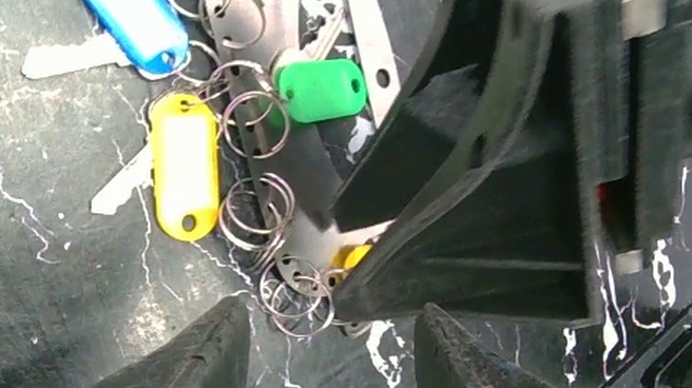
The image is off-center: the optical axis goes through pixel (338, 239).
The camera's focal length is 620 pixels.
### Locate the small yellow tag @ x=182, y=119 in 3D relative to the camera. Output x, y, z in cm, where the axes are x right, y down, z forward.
(-5.2, -4.0, 20.5)

